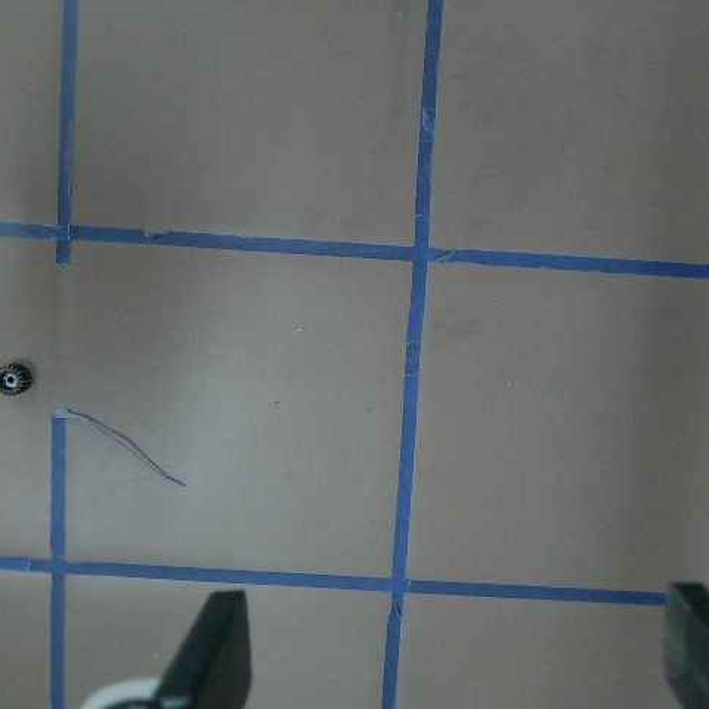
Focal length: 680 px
Work out how much the end effector should move sideways and vertically to point at the small black bearing gear.
Options: 28 cm to the left / 1 cm up | 28 cm to the right / 1 cm up
28 cm to the left / 1 cm up
How much further along its pointing direction must the tool tip go to reach the level of the small black bearing gear?
Options: 32 cm | 22 cm
32 cm
